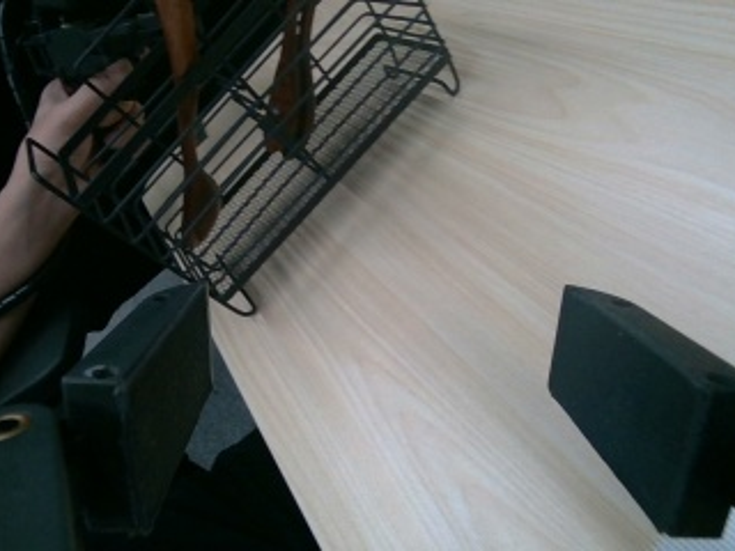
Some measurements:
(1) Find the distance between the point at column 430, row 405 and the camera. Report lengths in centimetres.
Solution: It's 23.0 centimetres away.
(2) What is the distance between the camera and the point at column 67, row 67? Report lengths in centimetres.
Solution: Roughly 33.0 centimetres from the viewpoint.
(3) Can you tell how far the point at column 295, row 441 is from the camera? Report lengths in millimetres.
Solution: 258 millimetres or so.
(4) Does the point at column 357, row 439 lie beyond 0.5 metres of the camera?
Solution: No.
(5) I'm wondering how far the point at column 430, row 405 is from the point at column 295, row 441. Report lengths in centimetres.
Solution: I'd say 7.7 centimetres.
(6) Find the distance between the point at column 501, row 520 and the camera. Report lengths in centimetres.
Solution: 19.3 centimetres or so.
